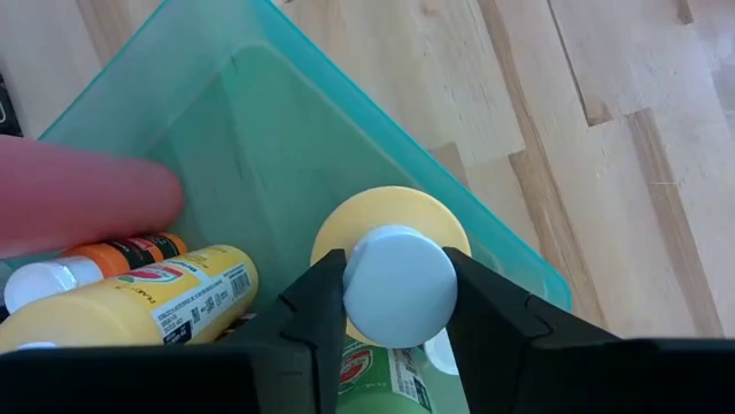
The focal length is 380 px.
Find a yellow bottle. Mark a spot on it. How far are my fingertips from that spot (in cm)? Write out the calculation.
Where the fingertips would meet: at (401, 266), depth ≈ 10.9 cm
Yellow bottle: at (391, 230), depth ≈ 9.3 cm
Ahead = object depth - fingertip depth = 9.3 - 10.9 = -1.6 cm
Right of the fingertips ≈ -0.4 cm
Down from the fingertips ≈ -1.2 cm
Total distance = √(ahead² + right² + down²) = √((-1.6)² + (-0.4)² + (-1.2)²) = 2.0 cm
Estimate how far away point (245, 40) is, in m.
0.241
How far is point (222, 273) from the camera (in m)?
0.199
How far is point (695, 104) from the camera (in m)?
0.243
